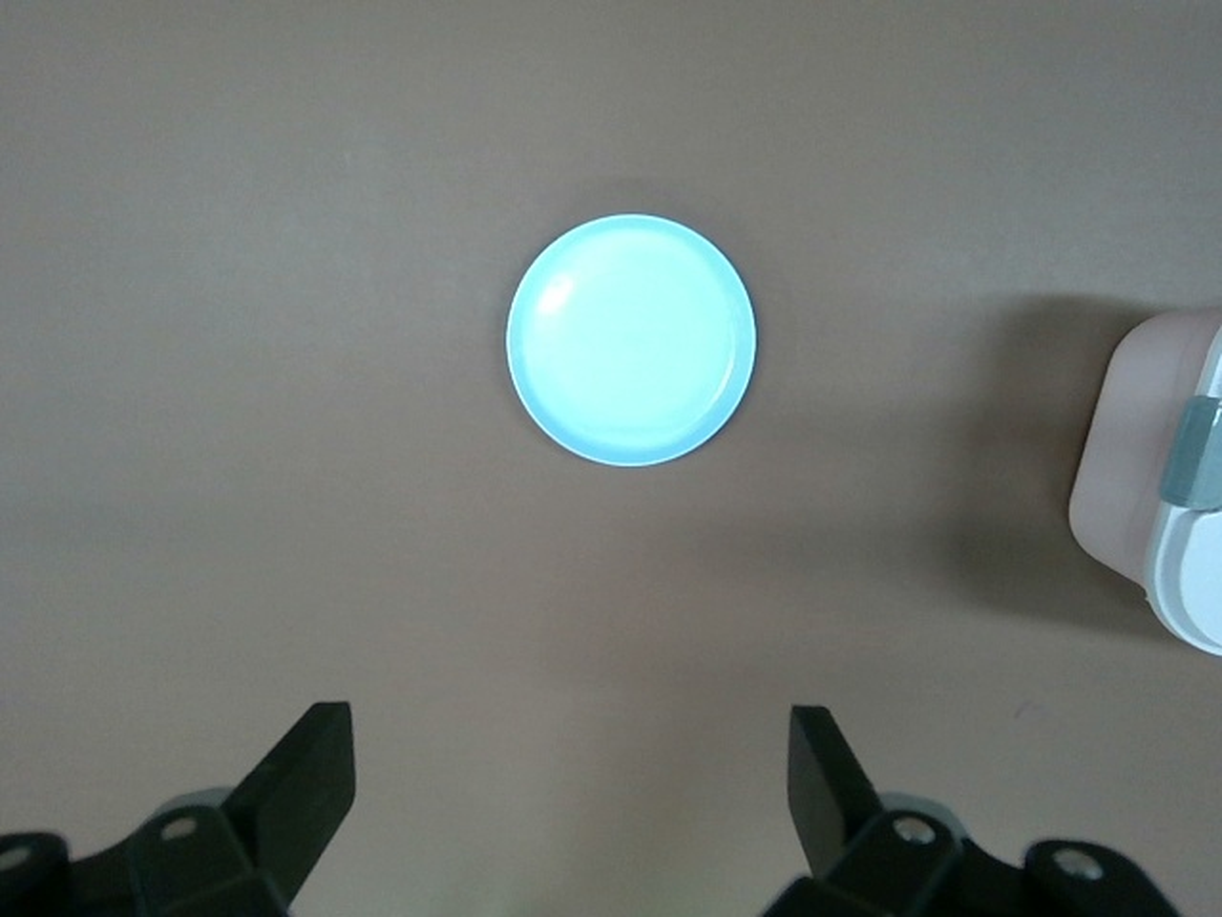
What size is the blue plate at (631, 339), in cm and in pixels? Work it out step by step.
Real size ≈ 18.6 cm
Edge pixels: (575, 452), (687, 228)
Size in pixels = √((687 − 575)² + (452 − 228)²) = 250 px
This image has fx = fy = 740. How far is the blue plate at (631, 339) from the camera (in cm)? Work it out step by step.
Depth = focal length × real size / size in pixels = 740 × 18.6 / 250 = 55.1 cm
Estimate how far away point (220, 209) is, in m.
0.561
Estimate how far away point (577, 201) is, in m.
0.555
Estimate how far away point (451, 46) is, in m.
0.537
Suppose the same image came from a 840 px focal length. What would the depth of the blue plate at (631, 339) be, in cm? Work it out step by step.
Depth = focal length × real size / size in pixels = 840 × 18.6 / 250 = 62.5 cm
